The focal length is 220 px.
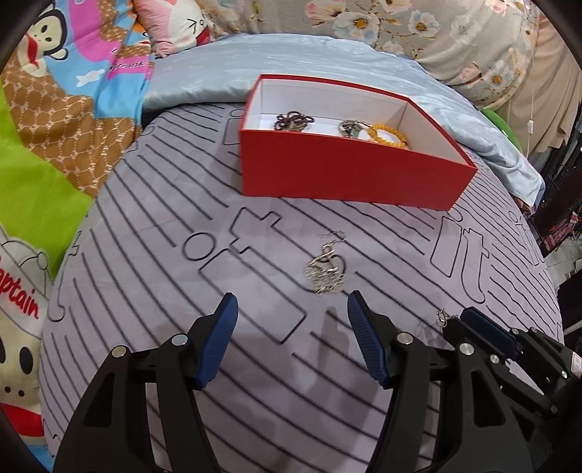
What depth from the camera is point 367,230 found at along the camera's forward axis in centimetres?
18.2

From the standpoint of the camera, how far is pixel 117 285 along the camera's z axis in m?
0.129

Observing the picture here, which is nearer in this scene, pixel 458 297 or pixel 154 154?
pixel 458 297

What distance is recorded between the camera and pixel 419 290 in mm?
155

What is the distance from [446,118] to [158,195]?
1.754ft

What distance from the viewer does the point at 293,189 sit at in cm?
18.8

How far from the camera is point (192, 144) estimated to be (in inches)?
9.15

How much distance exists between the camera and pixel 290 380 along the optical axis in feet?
0.374

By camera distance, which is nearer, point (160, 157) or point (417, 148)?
point (160, 157)

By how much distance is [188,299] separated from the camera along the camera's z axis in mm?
134

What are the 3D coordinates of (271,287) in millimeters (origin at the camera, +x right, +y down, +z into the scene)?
(-13, 35, 147)

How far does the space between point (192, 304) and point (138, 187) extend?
141 millimetres

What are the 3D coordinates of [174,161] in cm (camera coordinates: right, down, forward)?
(-12.9, -8.3, 21.3)

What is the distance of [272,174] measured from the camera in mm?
172

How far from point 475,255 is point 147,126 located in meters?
0.486

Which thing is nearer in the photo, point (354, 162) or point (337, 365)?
point (337, 365)
